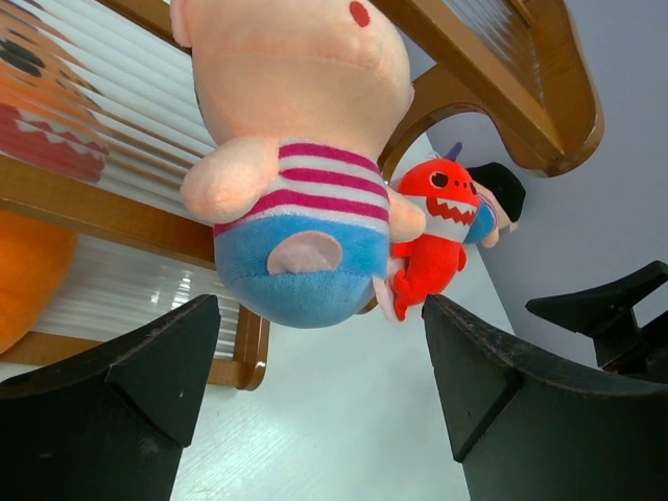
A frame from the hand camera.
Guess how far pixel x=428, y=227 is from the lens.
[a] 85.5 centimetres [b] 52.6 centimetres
[b] 52.6 centimetres
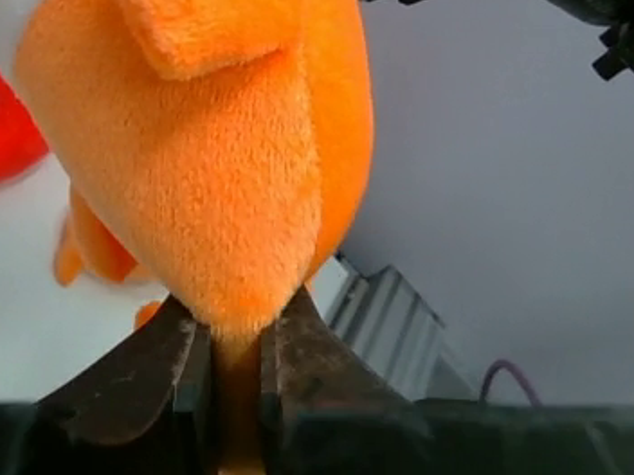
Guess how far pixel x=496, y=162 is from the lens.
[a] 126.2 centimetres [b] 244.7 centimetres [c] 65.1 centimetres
[c] 65.1 centimetres
